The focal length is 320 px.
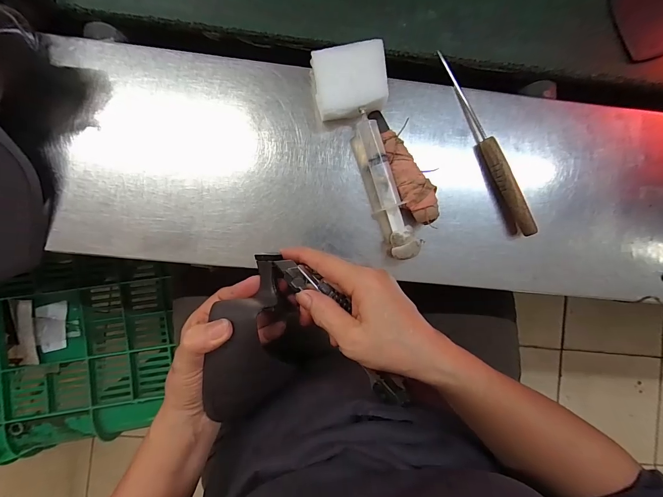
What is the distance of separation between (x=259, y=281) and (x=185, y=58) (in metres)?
0.22

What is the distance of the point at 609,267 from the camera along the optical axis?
32.7cm

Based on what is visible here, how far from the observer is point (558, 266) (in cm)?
32.1

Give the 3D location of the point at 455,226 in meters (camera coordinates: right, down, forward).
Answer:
(0.122, -0.022, 0.312)

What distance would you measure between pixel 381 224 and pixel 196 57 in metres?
0.23

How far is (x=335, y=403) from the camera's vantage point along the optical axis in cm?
30.3

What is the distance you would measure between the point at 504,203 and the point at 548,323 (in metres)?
1.14

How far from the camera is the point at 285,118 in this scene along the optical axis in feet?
0.99

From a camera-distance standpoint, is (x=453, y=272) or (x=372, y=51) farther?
(x=453, y=272)

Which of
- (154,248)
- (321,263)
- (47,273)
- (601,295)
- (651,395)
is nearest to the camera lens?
(321,263)

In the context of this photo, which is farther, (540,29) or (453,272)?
(540,29)

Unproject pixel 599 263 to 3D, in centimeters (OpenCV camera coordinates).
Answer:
(27.8, 1.6, 32.8)

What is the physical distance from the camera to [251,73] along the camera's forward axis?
0.30m

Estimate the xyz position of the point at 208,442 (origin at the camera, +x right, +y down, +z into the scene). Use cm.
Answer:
(-11.2, 17.5, 28.6)

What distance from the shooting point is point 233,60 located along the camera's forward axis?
300 millimetres

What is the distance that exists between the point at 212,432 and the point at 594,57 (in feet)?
1.79

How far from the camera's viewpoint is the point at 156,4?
314mm

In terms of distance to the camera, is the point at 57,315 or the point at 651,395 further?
the point at 651,395

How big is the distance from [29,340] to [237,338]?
0.47 m

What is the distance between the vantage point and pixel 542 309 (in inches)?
46.55

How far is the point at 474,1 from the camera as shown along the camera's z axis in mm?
341

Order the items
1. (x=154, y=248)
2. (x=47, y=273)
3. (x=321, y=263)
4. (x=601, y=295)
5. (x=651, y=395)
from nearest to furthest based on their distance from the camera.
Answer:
(x=321, y=263), (x=154, y=248), (x=601, y=295), (x=47, y=273), (x=651, y=395)

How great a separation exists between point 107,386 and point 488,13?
730 mm
